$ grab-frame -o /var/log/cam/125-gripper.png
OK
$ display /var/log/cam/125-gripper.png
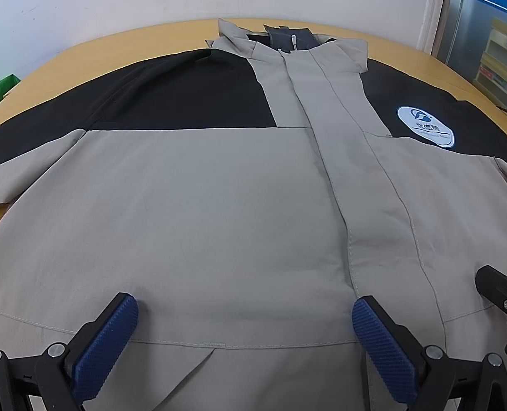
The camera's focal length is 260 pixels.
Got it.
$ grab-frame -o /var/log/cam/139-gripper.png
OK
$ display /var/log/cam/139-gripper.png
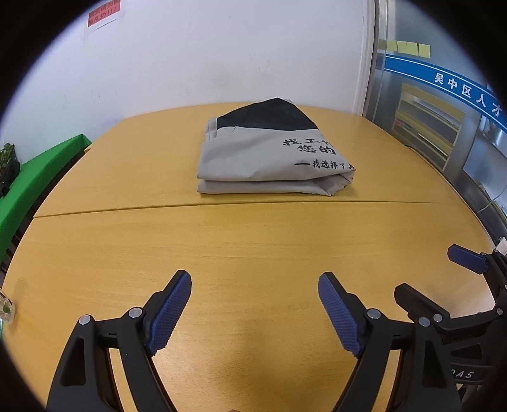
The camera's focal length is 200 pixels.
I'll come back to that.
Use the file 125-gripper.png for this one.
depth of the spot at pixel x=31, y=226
5.1 inches
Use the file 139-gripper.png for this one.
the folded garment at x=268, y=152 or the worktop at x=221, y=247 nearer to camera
The worktop
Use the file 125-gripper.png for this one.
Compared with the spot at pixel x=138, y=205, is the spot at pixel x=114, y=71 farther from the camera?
Yes
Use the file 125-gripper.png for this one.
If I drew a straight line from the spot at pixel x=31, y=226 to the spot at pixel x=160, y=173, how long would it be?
4.1 inches
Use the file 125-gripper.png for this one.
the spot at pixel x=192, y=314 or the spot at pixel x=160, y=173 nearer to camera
The spot at pixel x=192, y=314
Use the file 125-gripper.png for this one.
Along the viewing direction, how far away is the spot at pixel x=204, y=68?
11.1 inches
